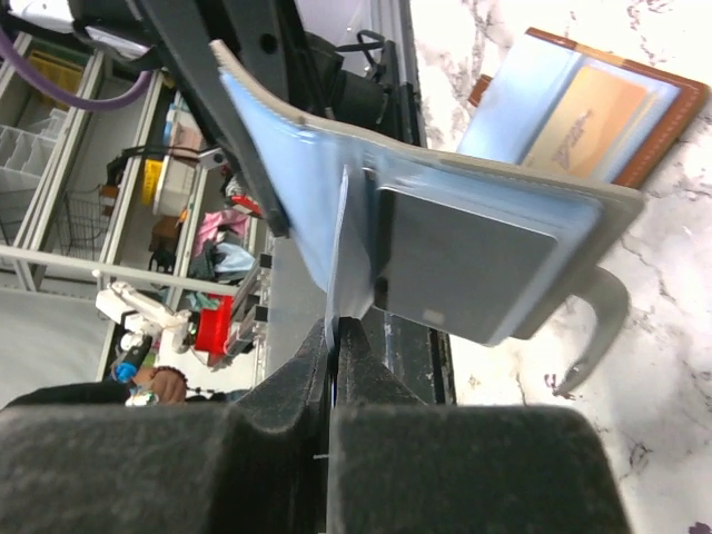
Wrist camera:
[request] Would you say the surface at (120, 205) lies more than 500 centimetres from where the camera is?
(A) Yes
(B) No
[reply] B
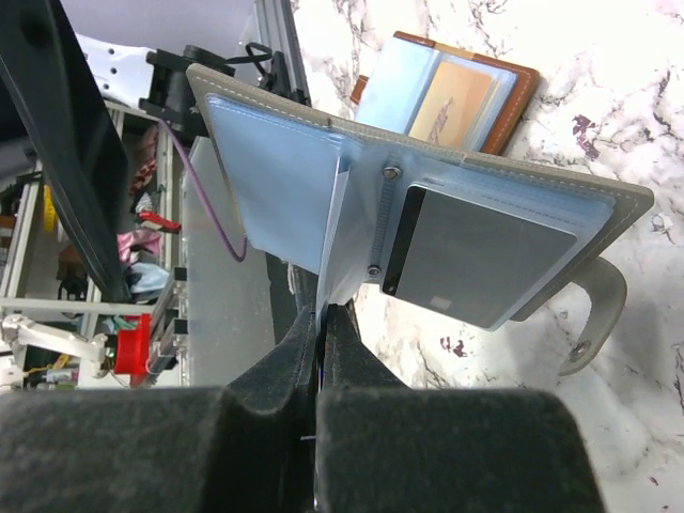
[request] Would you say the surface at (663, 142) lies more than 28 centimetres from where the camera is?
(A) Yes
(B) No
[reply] B
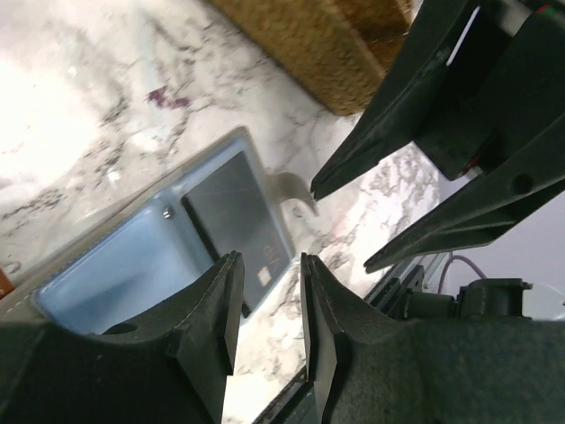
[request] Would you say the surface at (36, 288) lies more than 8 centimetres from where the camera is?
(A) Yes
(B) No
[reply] A
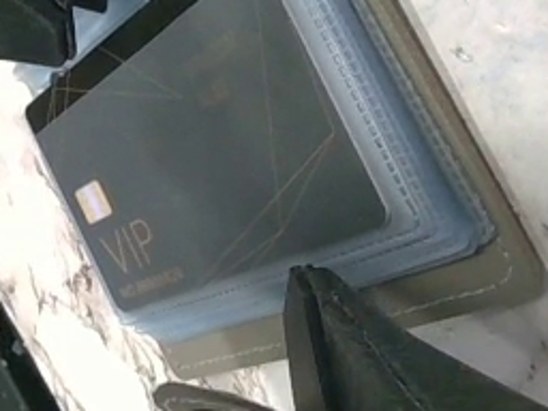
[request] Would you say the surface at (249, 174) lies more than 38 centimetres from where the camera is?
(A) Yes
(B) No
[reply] B
